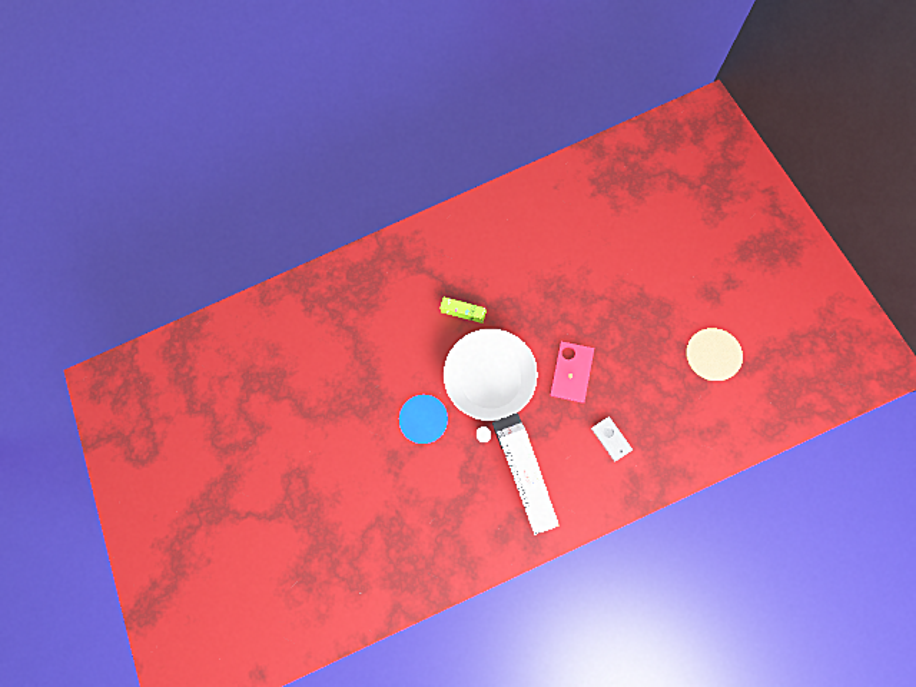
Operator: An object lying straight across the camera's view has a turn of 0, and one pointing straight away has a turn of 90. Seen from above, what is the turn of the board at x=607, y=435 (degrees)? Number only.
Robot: 58
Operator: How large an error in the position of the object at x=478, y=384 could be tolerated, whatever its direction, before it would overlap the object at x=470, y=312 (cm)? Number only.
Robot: 3.3
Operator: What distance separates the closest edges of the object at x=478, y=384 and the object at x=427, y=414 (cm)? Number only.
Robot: 3.6
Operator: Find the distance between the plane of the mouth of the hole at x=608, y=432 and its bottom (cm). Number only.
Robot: 0.9
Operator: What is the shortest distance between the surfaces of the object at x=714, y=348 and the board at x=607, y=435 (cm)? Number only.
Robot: 18.9
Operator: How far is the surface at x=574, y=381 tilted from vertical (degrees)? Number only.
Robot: 87
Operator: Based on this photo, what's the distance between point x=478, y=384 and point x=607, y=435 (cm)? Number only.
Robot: 26.3
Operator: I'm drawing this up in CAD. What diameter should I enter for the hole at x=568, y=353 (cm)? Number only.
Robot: 2.7
